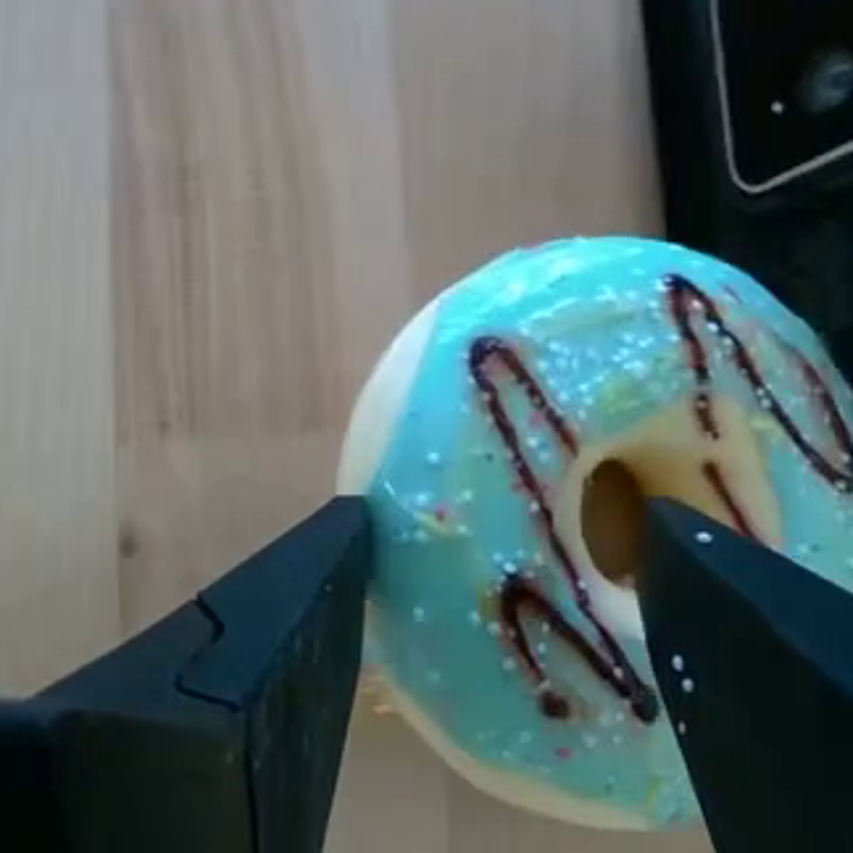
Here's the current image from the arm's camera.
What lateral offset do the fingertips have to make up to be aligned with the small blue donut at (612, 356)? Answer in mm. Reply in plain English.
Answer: Centering the tool tip on the small blue donut at (612, 356) calls for a sideways translation of 15 mm to the right.
